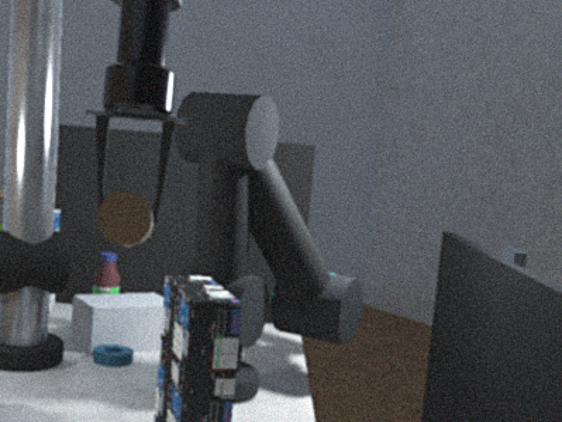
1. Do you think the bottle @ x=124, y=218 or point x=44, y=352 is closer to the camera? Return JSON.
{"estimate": "bottle @ x=124, y=218"}
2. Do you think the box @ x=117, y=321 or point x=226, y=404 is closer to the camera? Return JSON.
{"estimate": "point x=226, y=404"}
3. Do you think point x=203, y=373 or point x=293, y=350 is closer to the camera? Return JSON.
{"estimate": "point x=203, y=373"}
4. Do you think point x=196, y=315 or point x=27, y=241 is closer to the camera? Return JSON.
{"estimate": "point x=196, y=315"}
